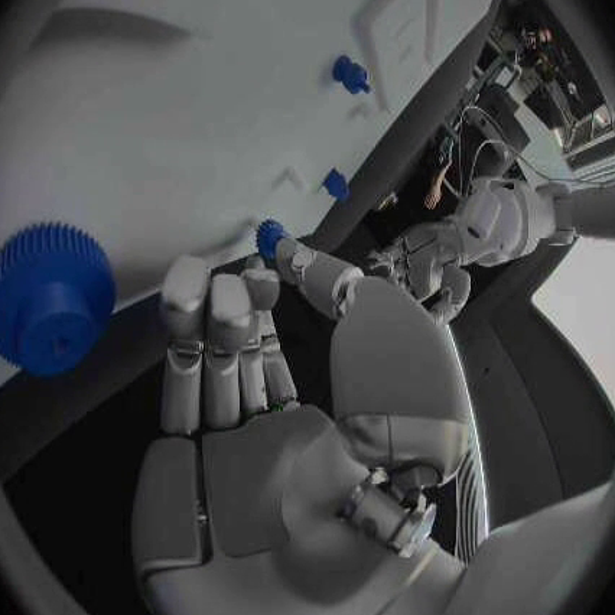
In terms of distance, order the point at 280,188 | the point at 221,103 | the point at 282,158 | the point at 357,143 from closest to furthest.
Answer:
the point at 221,103, the point at 282,158, the point at 280,188, the point at 357,143

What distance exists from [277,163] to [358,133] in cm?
9.7

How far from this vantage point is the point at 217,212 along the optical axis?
0.101 m

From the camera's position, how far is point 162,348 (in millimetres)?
173

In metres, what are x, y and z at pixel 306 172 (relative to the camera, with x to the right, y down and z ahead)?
(0.000, -0.087, 0.142)

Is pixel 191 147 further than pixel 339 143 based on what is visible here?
No

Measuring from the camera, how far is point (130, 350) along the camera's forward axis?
12.4cm

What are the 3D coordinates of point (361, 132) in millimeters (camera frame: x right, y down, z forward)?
(53, -133, 152)

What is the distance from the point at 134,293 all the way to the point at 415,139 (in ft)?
1.689

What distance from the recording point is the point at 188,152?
0.194ft

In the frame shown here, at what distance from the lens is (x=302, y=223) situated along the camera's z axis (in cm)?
22.3

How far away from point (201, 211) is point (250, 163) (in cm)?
3.4

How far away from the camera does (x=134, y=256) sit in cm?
7.1

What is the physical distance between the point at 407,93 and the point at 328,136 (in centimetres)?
11.6

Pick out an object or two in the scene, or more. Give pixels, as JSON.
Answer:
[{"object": "large blue gear", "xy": [51, 298]}]

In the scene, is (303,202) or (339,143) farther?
(303,202)

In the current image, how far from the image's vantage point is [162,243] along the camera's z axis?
0.267 ft

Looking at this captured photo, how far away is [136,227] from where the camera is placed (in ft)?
0.201
